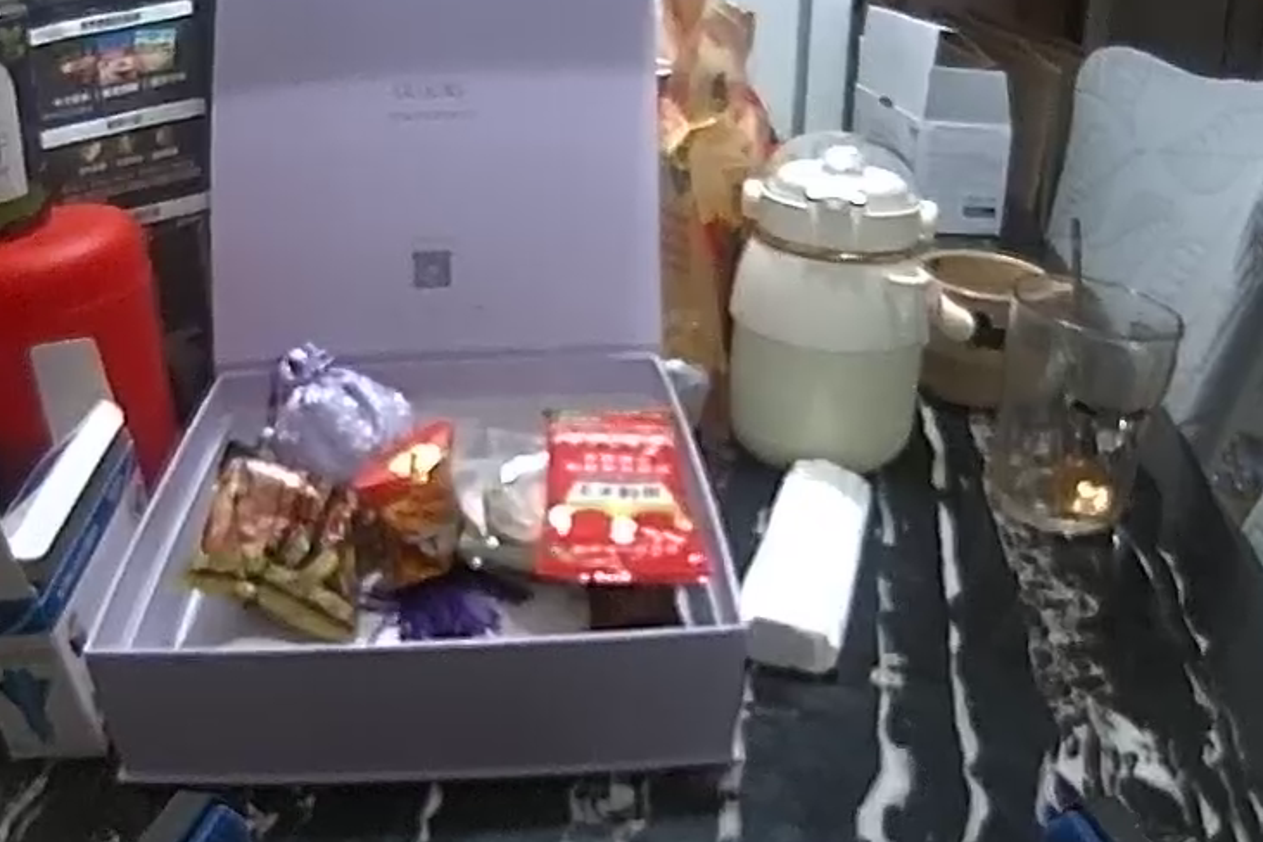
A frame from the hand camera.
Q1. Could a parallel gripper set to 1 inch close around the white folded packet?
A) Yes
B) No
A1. B

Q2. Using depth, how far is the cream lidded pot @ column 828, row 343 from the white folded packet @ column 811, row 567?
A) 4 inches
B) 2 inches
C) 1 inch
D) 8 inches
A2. A

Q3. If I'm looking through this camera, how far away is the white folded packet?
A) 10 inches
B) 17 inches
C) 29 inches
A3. B

